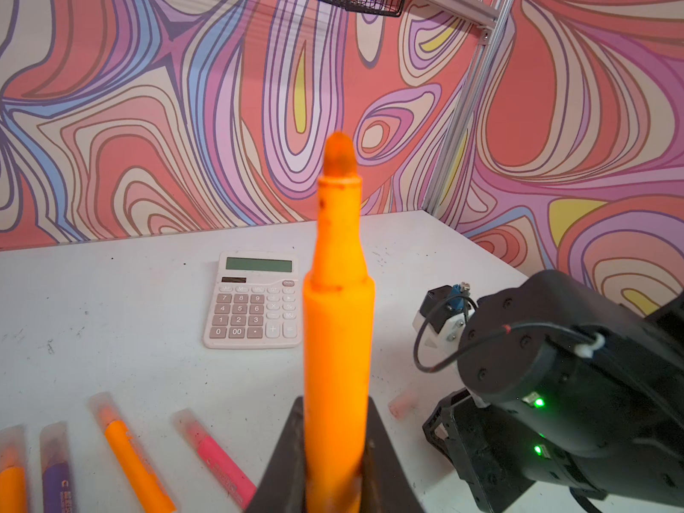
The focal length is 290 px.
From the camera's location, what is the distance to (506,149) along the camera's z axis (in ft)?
2.346

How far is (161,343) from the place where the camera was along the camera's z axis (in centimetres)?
33.1

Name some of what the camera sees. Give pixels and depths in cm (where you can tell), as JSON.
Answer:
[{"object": "uncapped orange pen", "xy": [337, 311]}, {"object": "loose cap", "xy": [402, 403], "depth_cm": 33.3}]

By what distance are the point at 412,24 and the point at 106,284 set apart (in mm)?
723

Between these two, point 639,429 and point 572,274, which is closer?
point 639,429

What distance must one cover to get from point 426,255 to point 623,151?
38.8 centimetres

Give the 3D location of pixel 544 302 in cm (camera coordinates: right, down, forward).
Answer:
(9.4, 2.0, 13.9)

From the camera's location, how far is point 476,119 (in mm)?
766

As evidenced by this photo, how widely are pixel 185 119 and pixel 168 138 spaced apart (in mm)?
42

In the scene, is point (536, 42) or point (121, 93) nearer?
point (121, 93)

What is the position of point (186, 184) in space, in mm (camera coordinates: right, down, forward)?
(-291, -126, 521)

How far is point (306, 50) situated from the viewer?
0.526 m

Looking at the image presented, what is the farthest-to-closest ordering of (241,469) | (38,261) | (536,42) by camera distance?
1. (536,42)
2. (38,261)
3. (241,469)

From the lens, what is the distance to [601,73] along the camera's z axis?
55.4 cm

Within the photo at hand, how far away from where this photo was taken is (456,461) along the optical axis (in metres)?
0.218

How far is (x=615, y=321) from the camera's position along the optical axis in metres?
0.127

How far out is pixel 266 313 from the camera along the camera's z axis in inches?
14.77

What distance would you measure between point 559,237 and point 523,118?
0.874 ft
